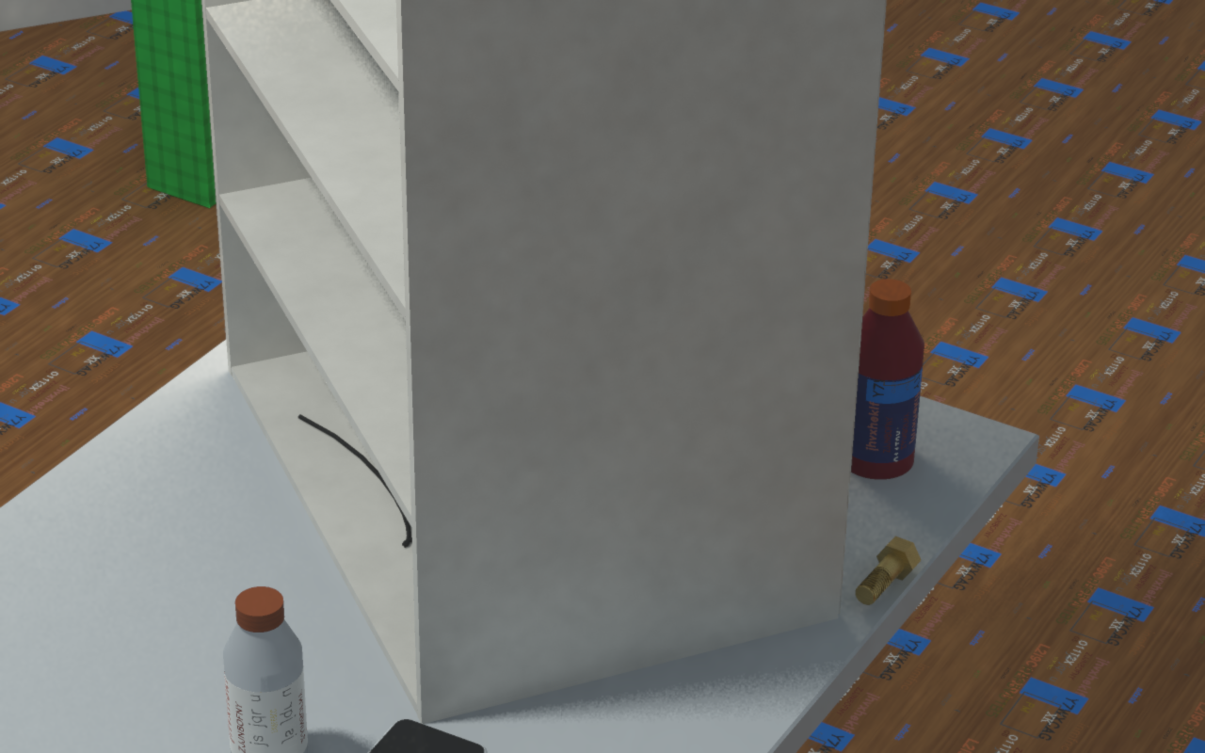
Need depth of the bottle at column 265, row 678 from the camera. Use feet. Roughly 6 ft.
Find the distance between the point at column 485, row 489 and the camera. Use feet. Roughly 6 ft.
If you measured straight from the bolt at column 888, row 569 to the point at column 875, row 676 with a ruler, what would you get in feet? Roughly 3 ft.
